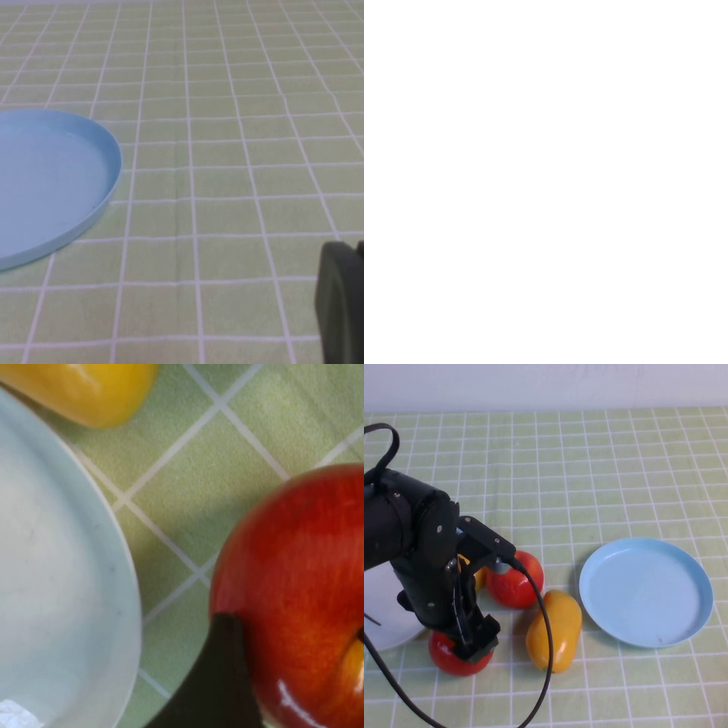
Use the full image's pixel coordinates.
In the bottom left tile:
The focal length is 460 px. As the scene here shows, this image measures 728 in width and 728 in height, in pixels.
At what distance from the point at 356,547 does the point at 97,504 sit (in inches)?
3.41

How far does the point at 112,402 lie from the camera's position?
0.124m

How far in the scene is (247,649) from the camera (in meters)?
0.105

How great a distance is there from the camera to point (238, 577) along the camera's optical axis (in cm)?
10.7

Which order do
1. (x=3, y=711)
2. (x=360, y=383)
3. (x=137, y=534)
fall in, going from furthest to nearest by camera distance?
(x=3, y=711)
(x=137, y=534)
(x=360, y=383)

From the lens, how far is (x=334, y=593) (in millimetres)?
97

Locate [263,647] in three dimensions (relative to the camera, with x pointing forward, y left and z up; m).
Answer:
(0.101, -0.018, -0.023)

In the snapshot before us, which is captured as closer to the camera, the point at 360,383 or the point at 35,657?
the point at 360,383

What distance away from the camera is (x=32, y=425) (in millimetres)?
150

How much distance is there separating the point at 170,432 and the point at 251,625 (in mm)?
84

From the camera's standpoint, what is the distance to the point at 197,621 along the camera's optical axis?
182 mm

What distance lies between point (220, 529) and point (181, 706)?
10.8 cm

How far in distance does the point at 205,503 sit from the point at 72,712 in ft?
0.338

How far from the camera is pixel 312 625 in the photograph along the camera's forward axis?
0.320 feet

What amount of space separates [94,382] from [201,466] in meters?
0.055

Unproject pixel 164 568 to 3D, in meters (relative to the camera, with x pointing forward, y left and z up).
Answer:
(0.177, 0.007, -0.009)

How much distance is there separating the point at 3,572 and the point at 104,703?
64 mm

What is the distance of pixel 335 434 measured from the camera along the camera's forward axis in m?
0.157

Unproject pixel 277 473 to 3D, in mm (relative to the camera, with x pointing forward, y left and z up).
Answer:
(162, -34, 26)

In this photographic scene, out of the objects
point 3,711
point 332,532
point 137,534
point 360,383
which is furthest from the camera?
point 3,711

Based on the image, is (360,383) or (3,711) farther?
(3,711)

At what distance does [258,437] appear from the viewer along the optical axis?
15.9 cm
